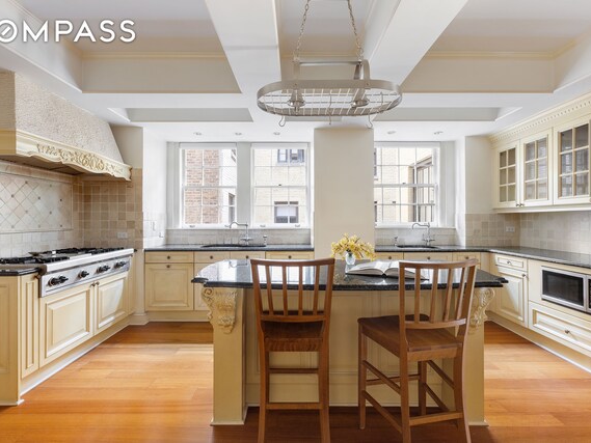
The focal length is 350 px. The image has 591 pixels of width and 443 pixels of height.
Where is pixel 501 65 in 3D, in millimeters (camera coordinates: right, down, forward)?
(1771, -1344, 3126)

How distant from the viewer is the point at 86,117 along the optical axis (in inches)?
139

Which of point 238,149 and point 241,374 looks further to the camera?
point 238,149

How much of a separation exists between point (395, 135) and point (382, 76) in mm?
1982

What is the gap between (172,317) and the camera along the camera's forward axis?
4.30 m

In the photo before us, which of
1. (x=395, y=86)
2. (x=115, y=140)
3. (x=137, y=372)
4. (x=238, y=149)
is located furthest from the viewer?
(x=238, y=149)

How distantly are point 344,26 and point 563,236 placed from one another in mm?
3487

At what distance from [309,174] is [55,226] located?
10.6ft

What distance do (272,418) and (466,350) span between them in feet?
4.17

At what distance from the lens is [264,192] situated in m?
5.20

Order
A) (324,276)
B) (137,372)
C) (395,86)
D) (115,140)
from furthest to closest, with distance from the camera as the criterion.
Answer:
1. (115,140)
2. (137,372)
3. (324,276)
4. (395,86)

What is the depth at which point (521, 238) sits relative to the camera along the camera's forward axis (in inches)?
191

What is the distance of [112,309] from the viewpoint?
11.9ft

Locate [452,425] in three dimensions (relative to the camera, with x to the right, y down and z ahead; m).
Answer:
(0.96, 1.25, 2.21)

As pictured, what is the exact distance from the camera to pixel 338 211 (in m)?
4.37

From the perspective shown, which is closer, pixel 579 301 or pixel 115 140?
pixel 579 301

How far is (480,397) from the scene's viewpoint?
2220 millimetres

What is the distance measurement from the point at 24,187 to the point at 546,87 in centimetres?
480

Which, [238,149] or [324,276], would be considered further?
[238,149]

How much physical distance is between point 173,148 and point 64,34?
2481 mm

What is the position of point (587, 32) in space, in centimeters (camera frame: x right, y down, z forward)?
(220, -143, 276)

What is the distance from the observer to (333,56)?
2971mm

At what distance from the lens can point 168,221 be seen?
5.05 meters
